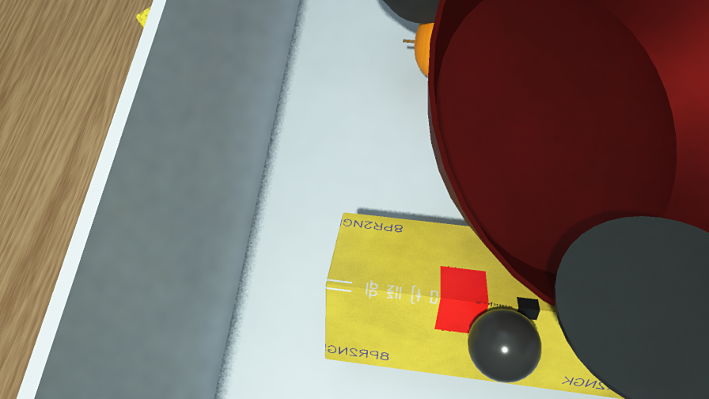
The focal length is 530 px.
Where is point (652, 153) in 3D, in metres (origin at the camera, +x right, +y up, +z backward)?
(0.198, 0.031, -0.354)

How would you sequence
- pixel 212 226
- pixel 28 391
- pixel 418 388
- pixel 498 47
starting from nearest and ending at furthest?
1. pixel 28 391
2. pixel 498 47
3. pixel 212 226
4. pixel 418 388

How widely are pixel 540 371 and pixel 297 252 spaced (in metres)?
0.197

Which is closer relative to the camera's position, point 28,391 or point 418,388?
point 28,391

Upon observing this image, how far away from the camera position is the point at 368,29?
505 millimetres

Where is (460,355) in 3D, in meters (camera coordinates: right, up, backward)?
(0.068, -0.099, -0.338)

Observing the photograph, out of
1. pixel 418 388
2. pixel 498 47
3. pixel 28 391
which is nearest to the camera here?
pixel 28 391

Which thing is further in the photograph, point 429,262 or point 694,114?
point 694,114

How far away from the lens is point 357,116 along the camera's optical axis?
0.470 metres

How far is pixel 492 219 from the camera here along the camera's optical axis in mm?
303

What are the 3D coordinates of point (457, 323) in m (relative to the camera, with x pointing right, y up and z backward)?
(0.062, -0.075, -0.321)

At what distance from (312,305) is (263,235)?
0.231ft

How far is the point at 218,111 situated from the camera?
330 mm

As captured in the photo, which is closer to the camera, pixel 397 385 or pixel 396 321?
pixel 396 321

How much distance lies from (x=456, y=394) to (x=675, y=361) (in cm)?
17.4

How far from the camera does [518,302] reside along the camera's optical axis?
0.310 m

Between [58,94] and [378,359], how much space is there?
0.381 metres

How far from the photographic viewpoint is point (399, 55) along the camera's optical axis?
1.616ft

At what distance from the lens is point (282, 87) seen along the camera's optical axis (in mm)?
484

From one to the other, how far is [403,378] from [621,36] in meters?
0.281

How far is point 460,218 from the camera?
1.415 ft

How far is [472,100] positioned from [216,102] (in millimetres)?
154

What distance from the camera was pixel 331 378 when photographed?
38.9cm
